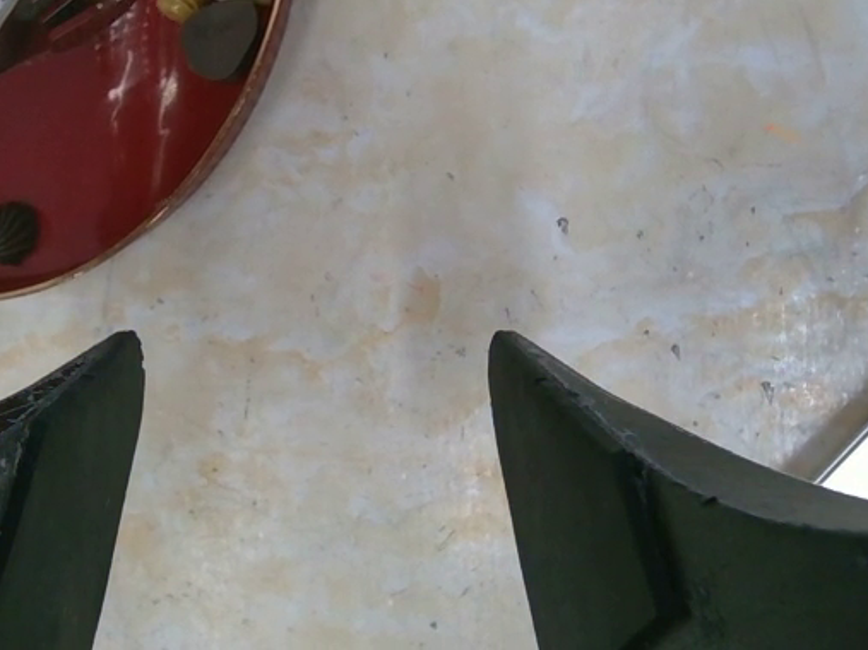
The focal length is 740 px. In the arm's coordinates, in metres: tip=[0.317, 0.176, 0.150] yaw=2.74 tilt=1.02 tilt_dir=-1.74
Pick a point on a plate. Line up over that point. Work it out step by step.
Plate: at (74, 137)
Where the gripper would land: (447, 338)
Offset right in the image ≈ -0.163 m
Offset up in the image ≈ 0.087 m
Image right, in the arm's axes = (cos(yaw), sin(yaw)) = (cos(2.74), sin(2.74)) = (-0.920, 0.391)
Image up, in the arm's axes = (-sin(yaw), cos(yaw)) = (-0.391, -0.920)
Move = offset right × image right + offset up × image up = -0.163 × (-0.920, 0.391) + 0.087 × (-0.391, -0.920) = (0.116, -0.144) m
Target = tip + move = (0.317, 0.176) + (0.116, -0.144) = (0.433, 0.032) m
Length of the move = √(0.116² + (-0.144)²) = 0.185 m
Lined up before moving (within 0.02 m)? 0.185 ≥ 0.02, so no
